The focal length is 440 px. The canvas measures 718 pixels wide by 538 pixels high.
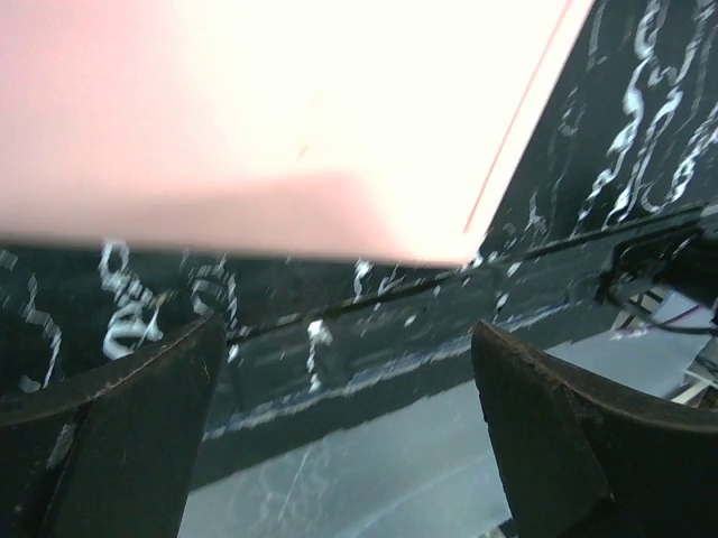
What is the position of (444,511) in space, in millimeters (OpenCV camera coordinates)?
(118, 301, 548)

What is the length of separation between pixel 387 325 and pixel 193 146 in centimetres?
22.5

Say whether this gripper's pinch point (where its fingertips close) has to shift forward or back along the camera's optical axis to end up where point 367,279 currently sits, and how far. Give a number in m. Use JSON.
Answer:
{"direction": "forward", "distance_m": 0.130}

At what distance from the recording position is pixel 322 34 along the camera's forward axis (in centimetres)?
11.1

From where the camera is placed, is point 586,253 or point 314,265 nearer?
point 314,265

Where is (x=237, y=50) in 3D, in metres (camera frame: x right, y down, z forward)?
(-0.027, -0.053, 0.104)

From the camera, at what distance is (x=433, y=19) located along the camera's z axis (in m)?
0.123

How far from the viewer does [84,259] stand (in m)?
0.196

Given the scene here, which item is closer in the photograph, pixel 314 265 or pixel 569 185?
pixel 314 265

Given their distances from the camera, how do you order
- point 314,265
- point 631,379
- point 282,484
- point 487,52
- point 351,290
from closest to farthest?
point 487,52 < point 314,265 < point 351,290 < point 282,484 < point 631,379

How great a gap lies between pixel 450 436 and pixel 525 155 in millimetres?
291

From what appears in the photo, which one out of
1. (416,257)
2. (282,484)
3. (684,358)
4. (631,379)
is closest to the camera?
(416,257)

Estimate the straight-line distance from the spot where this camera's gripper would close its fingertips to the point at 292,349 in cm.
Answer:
14.3

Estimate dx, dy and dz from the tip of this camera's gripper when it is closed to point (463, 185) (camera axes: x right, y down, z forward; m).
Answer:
(0.043, -0.051, 0.012)

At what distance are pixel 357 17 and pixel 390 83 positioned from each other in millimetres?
21

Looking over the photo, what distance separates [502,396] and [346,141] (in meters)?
0.084

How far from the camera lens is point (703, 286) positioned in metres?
0.406

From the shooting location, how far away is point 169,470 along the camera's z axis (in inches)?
4.20

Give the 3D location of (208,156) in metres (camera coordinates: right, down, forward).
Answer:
(-0.037, -0.030, 0.113)

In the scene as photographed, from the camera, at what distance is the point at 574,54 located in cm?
25.9

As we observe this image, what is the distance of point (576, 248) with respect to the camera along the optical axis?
367 mm

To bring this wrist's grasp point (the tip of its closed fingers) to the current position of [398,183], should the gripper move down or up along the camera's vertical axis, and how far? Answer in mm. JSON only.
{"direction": "up", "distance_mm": 48}

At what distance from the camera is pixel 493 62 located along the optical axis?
5.49 inches

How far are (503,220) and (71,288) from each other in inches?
10.29

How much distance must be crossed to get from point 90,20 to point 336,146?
0.065 metres

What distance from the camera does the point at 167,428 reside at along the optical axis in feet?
0.344

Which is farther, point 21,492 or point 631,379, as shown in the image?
point 631,379
